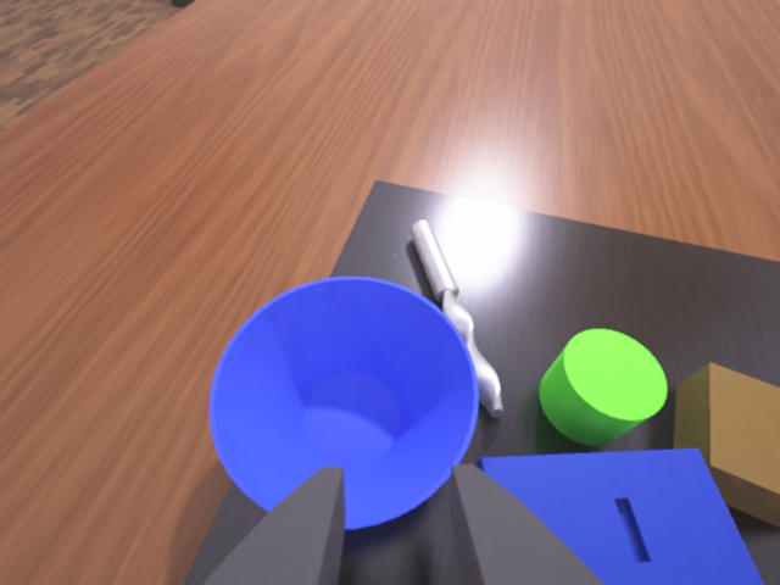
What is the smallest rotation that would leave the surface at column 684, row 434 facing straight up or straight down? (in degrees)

90 degrees

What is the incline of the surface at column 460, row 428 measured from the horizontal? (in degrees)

63 degrees

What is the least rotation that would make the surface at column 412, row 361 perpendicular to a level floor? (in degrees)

34 degrees

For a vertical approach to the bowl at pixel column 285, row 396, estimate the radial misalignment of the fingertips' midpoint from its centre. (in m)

0.04 metres

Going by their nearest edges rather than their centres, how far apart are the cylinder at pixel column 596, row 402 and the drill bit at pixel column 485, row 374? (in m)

0.02 metres

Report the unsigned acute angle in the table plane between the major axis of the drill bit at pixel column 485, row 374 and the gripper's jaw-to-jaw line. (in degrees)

76 degrees

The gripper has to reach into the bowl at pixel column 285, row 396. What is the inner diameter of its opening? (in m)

0.08 metres

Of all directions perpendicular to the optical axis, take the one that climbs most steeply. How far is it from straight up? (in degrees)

53 degrees

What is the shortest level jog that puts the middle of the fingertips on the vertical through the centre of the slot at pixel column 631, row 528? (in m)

0.07 metres

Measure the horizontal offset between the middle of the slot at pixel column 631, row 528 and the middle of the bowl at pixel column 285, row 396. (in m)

0.09 metres

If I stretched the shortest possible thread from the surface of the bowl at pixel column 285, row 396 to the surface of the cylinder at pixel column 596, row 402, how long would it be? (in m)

0.04 metres

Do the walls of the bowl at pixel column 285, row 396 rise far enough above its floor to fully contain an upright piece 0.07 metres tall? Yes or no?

no

